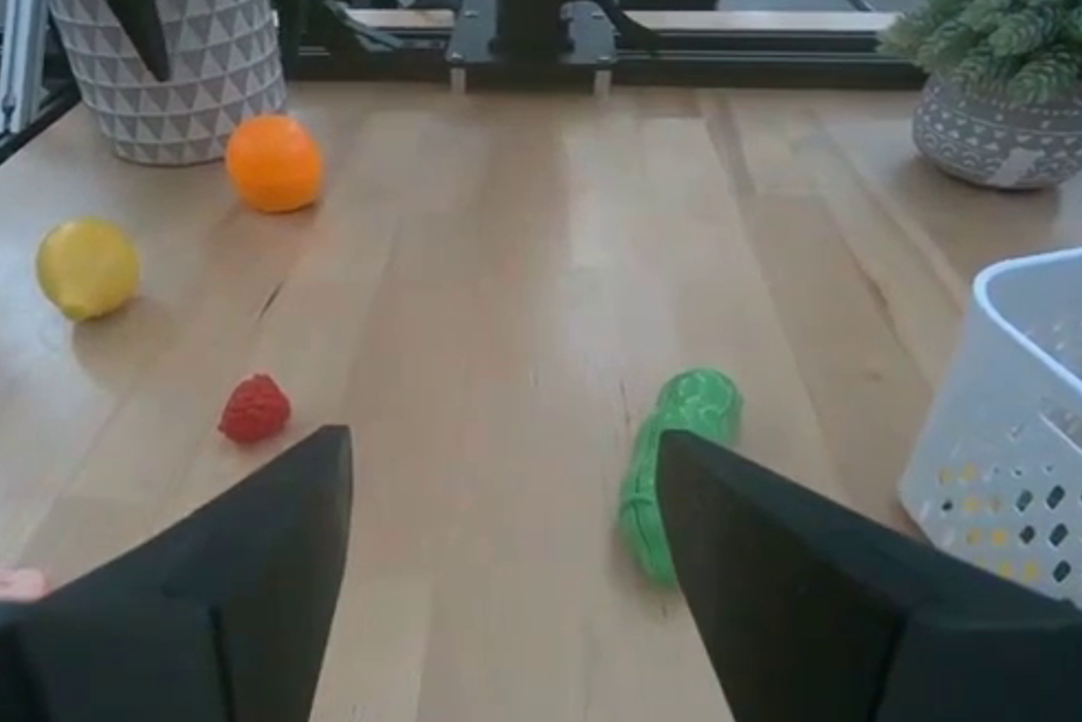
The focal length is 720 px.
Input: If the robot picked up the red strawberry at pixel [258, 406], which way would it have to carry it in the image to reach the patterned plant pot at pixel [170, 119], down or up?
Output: up
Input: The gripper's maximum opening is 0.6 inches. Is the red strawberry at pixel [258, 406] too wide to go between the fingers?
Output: yes
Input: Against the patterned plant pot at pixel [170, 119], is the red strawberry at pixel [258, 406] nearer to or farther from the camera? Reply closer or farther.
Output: closer
